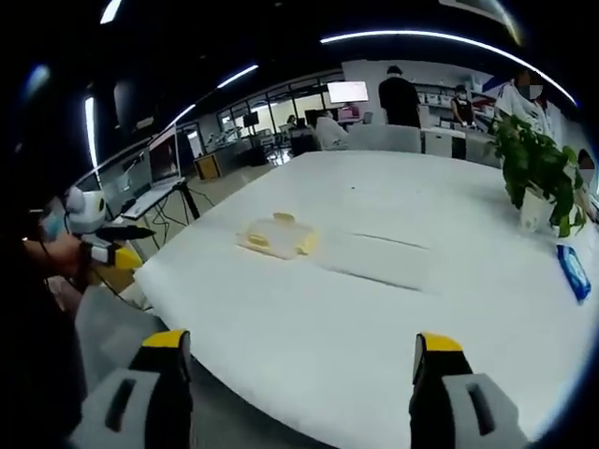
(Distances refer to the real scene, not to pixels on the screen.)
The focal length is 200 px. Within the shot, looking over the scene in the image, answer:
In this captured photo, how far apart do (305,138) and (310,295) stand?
419.9 centimetres

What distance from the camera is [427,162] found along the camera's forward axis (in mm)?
727

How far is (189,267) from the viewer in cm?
42.6

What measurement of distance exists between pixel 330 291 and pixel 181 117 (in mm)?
6550

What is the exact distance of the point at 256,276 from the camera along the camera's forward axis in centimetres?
35.6

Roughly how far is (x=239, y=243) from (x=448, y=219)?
51.0cm

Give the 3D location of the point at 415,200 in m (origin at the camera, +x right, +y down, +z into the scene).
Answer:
(0.310, -0.105, 0.462)

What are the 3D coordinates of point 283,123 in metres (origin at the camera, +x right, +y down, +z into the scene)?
(-0.507, -3.395, 5.005)

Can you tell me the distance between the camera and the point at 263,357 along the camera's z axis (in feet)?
0.733

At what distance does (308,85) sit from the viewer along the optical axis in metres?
4.117

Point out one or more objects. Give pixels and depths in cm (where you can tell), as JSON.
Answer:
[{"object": "potted plant", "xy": [538, 168]}, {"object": "container", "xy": [278, 237], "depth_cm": 44.2}]

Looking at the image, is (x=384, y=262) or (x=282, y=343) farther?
(x=384, y=262)

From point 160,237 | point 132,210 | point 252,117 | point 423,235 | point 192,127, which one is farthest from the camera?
point 192,127

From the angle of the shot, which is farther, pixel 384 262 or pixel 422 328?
pixel 384 262

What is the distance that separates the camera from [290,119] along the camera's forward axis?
4.892 m

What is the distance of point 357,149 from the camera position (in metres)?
1.060

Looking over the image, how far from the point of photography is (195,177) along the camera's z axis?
5.217m

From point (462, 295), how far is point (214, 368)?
1.255ft
